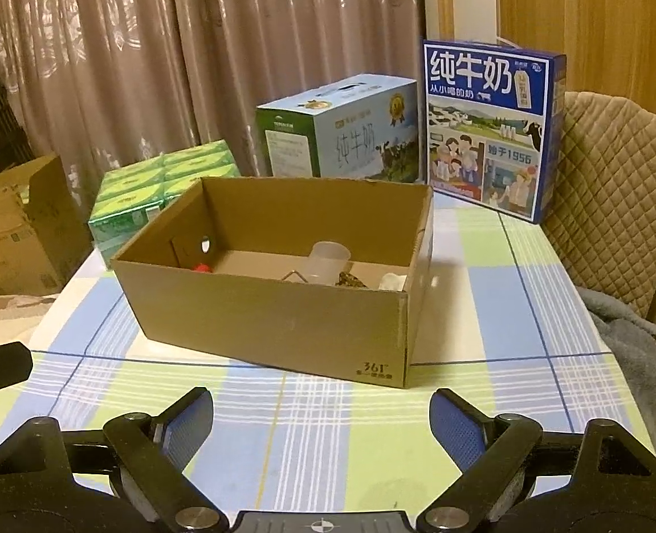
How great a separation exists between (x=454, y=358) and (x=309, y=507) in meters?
0.226

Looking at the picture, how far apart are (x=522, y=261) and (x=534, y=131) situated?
0.200 metres

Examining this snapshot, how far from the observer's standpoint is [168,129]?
1.630 meters

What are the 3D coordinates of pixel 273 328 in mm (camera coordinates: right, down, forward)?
(-54, 62, 421)

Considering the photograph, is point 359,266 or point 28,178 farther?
point 28,178

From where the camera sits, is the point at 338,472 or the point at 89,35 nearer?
the point at 338,472

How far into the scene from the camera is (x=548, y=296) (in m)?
0.511

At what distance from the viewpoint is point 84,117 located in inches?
61.20

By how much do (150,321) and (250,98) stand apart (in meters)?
1.249

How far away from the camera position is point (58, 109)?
1.526 metres

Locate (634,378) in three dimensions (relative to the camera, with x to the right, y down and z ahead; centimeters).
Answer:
(58.2, 20.1, 63.2)

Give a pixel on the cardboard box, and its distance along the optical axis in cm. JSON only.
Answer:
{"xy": [266, 321], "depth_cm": 41.7}

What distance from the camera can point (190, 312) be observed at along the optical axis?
0.448 m

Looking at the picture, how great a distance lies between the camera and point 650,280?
0.773 meters

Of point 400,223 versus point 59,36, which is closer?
point 400,223

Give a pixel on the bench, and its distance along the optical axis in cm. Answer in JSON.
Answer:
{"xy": [494, 309], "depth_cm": 50.4}

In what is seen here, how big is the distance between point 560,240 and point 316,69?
3.547 ft

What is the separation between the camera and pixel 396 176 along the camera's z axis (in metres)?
0.758

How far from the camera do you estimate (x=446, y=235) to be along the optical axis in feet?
2.118
